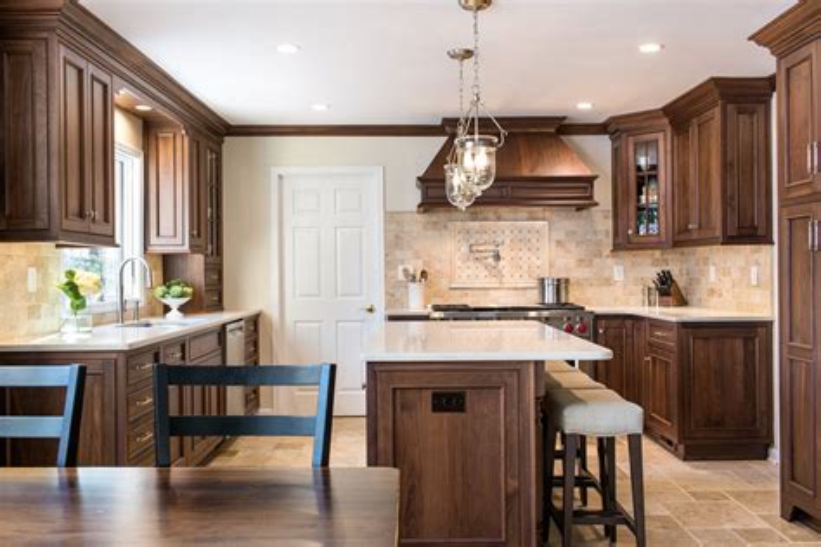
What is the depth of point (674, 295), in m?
5.62
